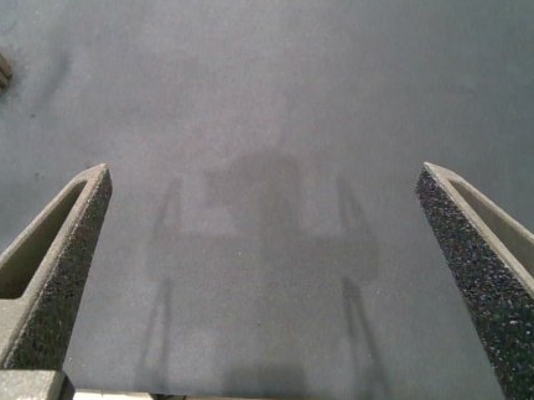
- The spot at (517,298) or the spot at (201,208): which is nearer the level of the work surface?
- the spot at (201,208)
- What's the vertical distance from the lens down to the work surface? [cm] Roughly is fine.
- 23 centimetres
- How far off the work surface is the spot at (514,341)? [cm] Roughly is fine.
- 14 centimetres
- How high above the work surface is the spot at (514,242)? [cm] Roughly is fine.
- 14 centimetres
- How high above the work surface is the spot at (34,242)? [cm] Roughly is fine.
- 14 centimetres
